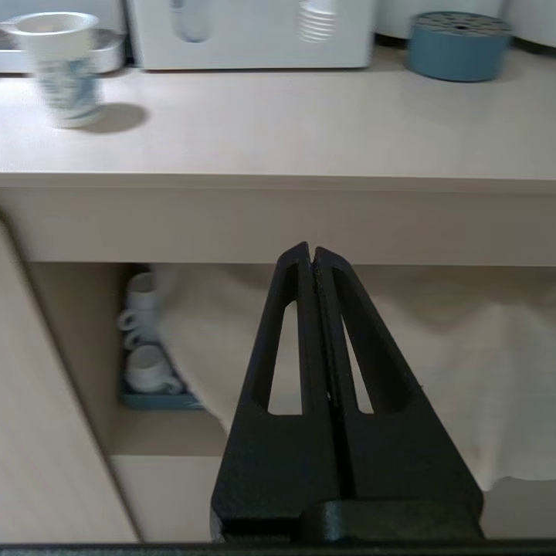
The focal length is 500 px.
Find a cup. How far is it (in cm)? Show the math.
Position in the image: (149, 375)
Opposite edges: (153, 393), (155, 345)
Size in pixels = √((155 − 153)² + (393 − 345)²) = 48 px
Physical size ≈ 7.6 cm
Distance from the camera = focal length × physical size ÷ size in pixels = 500 × 7.6 ÷ 48 = 79.2 cm
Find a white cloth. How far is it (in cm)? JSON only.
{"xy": [503, 330], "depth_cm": 70.4}
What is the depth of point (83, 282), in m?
0.650
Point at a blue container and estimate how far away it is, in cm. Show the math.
Position in the image: (458, 43)
Opposite edges: (410, 39), (504, 53)
Size in pixels = √((504 − 410)² + (53 − 39)²) = 95 px
Physical size ≈ 11.0 cm
Distance from the camera = focal length × physical size ÷ size in pixels = 500 × 11.0 ÷ 95 = 57.9 cm
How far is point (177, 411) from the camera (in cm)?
80.8
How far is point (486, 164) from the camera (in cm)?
44.7
